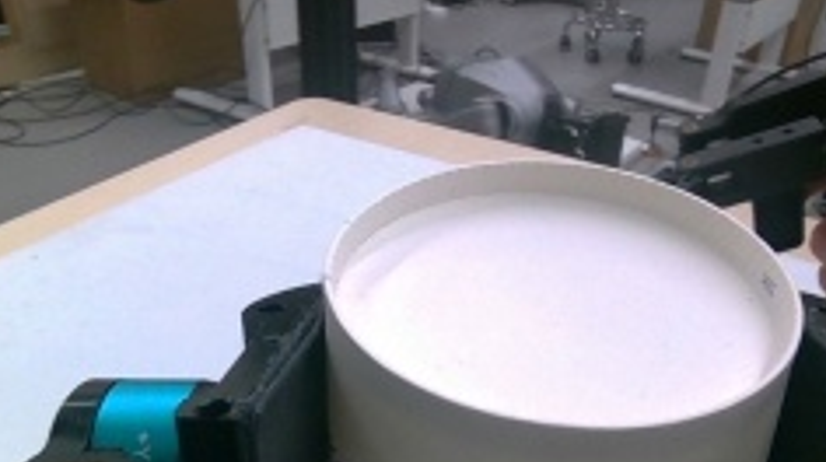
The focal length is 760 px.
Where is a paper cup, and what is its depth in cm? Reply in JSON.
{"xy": [568, 313], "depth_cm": 9.4}
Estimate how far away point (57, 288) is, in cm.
41.7
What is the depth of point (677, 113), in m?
2.57
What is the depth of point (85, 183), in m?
1.90
